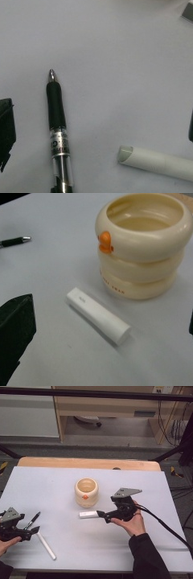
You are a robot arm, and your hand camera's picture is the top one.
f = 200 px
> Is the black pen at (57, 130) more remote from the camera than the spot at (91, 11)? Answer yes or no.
no
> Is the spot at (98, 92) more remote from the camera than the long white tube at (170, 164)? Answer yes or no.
yes
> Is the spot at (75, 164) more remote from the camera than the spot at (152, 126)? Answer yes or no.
no
